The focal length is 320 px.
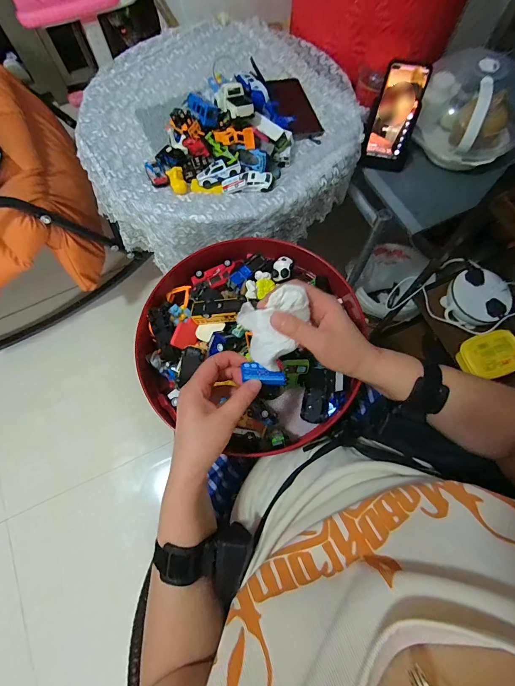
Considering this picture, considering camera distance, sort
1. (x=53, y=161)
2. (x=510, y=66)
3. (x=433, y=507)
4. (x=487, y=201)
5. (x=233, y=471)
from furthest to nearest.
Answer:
(x=53, y=161), (x=510, y=66), (x=487, y=201), (x=233, y=471), (x=433, y=507)

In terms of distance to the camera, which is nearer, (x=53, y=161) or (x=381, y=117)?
(x=381, y=117)

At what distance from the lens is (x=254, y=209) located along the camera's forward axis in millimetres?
577

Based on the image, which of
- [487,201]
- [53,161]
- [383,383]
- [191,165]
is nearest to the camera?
[383,383]

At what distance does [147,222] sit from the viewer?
1.971ft

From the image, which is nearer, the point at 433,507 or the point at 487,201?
the point at 433,507

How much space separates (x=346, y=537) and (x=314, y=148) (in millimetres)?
650

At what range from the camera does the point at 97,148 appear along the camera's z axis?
638mm

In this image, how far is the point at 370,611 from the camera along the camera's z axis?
8.18 inches

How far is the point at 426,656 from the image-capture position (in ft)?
0.625

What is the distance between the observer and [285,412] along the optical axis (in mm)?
473

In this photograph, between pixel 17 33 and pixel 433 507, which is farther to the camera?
pixel 17 33

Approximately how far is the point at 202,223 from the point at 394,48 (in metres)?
0.557

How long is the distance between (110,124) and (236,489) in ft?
2.433

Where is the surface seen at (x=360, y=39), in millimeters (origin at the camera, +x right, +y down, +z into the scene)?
(216, -636, 677)

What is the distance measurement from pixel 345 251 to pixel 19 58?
1.539 meters

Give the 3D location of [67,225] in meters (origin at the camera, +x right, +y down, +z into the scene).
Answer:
(-0.491, -0.303, 0.836)

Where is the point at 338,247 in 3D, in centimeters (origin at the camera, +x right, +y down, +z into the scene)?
(30.7, -36.2, 122.1)

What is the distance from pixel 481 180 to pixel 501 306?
0.302 m

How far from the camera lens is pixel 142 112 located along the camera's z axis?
0.686m

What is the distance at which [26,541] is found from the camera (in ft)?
3.149

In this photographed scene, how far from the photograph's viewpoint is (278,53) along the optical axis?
0.737 metres

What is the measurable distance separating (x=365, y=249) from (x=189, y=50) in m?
0.620
